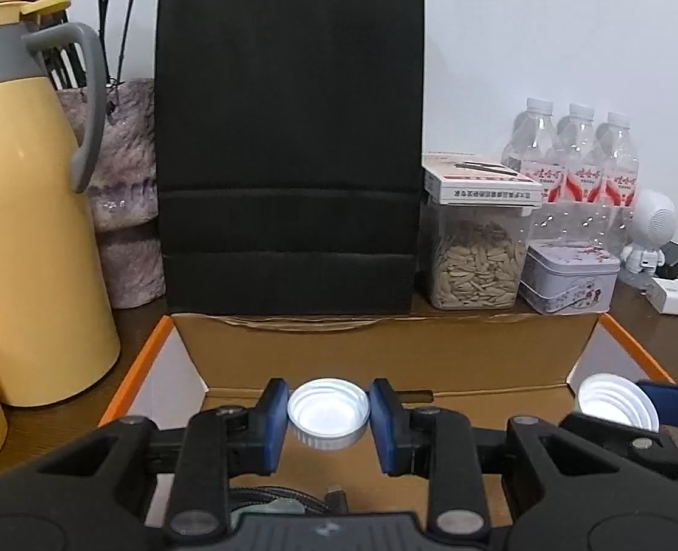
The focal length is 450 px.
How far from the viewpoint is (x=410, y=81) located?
37.3 centimetres

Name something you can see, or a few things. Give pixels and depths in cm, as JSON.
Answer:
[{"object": "open cardboard box", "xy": [389, 353], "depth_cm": 31.8}, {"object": "small tin", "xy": [568, 277], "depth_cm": 44.0}, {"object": "small white bottle cap", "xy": [328, 414], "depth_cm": 13.9}, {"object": "black paper bag", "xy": [290, 143], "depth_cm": 40.1}, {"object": "yellow thermos jug", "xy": [19, 222], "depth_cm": 25.7}]

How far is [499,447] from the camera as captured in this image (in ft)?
0.316

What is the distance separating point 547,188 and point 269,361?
37.9 centimetres

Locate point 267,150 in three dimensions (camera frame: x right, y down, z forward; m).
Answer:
(-0.066, -0.115, 0.404)

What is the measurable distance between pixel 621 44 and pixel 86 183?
2.104 ft

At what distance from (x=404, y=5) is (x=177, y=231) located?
0.303 metres

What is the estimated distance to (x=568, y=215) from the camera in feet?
1.644

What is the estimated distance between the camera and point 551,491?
6.4 centimetres

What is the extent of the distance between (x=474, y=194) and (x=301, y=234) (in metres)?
0.167

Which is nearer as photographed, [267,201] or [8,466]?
[8,466]

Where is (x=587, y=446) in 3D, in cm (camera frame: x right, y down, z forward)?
(5.3, 3.6, 8.1)

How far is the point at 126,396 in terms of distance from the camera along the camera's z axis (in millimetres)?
221

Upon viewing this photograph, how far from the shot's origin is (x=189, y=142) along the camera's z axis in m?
0.398

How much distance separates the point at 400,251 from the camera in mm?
440

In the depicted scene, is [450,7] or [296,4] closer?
[296,4]

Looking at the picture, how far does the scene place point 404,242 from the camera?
0.436 m

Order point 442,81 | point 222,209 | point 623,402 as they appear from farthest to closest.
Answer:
point 442,81 → point 222,209 → point 623,402
